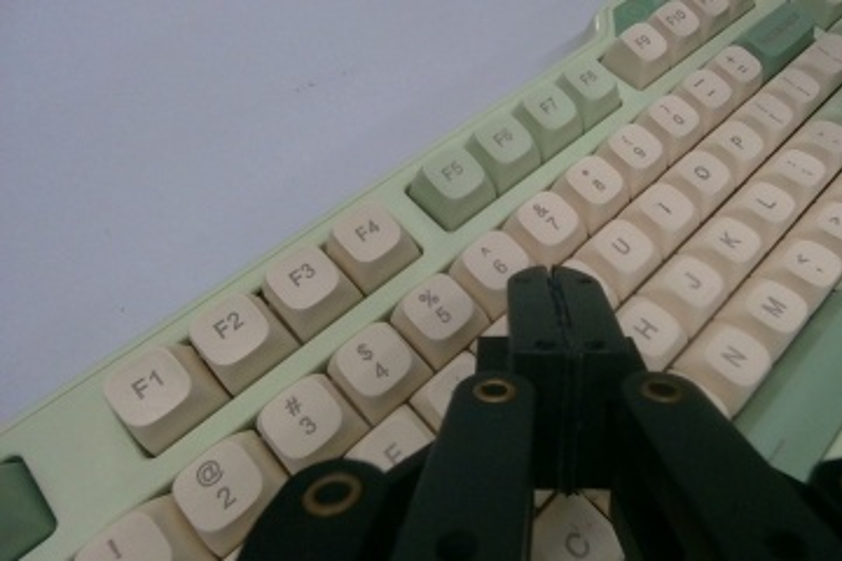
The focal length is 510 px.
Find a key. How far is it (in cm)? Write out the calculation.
Pixel: (162, 391)
Opposite edges: (136, 358), (190, 428)
Size in pixels = √((190 - 136)² + (428 - 358)²) = 88 px
True size ≈ 1.9 cm
Depth = focal length · true size / size in pixels = 510 · 1.9 / 88 = 11.0 cm
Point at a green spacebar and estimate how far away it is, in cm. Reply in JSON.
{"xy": [794, 414], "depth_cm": 11.4}
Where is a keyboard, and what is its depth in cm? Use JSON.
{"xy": [730, 164], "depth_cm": 15.3}
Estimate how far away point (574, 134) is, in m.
0.155
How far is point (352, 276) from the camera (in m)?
0.126
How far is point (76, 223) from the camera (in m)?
0.175
